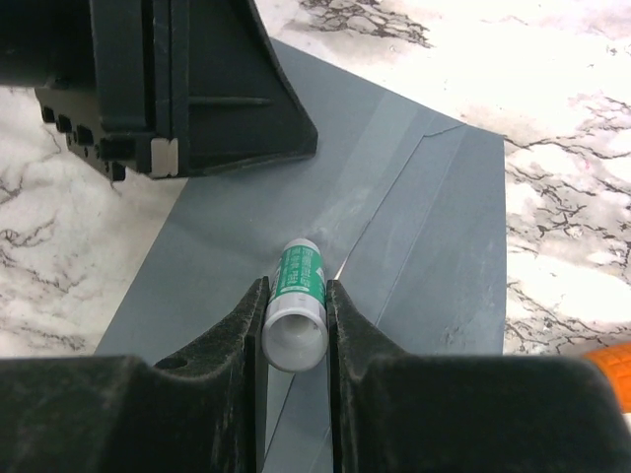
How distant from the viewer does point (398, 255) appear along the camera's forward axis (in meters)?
0.182

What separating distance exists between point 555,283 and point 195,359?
0.170 meters

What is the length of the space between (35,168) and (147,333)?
0.100 m

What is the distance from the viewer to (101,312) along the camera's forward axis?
0.594ft

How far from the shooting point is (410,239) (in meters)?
0.183

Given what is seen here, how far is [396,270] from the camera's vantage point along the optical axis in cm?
18.2

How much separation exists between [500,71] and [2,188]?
0.838 ft

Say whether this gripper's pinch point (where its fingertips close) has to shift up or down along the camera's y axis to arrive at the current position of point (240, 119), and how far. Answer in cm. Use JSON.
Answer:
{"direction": "up", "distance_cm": 6.4}

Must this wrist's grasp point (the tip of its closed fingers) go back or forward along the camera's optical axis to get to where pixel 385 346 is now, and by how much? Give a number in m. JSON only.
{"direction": "back", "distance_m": 0.065}

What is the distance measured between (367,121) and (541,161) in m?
0.087

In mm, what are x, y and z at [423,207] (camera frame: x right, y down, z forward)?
(50, -15, 185)

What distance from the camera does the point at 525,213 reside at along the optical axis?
18.4cm

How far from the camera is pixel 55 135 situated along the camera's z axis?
19.2cm

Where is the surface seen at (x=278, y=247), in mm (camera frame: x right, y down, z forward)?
(-19, 4, 183)

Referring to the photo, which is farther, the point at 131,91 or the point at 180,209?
the point at 180,209

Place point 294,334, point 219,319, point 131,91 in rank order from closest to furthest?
1. point 131,91
2. point 294,334
3. point 219,319

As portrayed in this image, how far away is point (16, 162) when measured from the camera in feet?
0.626

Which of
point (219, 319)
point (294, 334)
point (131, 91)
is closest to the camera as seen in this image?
point (131, 91)

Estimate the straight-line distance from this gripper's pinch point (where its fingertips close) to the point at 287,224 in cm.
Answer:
4.5

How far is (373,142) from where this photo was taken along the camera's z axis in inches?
7.45

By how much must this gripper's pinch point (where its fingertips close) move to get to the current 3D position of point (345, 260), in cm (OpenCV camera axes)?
(1.8, -0.9, 3.3)

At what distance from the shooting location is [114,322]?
180 millimetres

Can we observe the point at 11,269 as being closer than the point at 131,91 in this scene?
No

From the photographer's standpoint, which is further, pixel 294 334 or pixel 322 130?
pixel 322 130

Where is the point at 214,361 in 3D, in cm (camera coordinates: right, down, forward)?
(-2.1, 2.4, 7.6)

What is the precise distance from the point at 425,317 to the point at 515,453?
155 millimetres

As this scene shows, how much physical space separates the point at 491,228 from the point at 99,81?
167 mm
